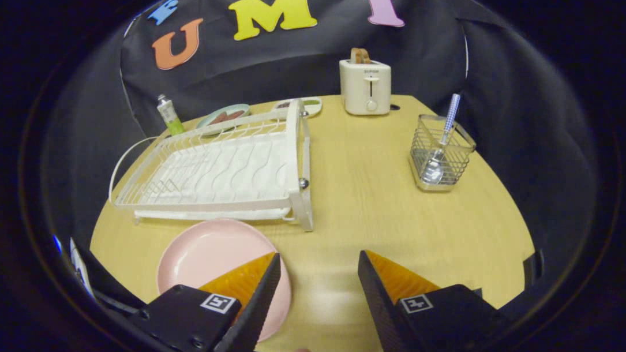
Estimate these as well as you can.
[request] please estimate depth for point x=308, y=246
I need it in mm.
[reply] 213 millimeters
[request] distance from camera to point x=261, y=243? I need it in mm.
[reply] 213 millimeters
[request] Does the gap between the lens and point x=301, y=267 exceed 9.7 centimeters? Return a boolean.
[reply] True
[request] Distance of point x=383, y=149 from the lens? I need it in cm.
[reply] 36.4 centimeters
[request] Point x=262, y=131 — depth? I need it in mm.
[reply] 467 millimeters
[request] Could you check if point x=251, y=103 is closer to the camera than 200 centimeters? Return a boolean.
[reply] True
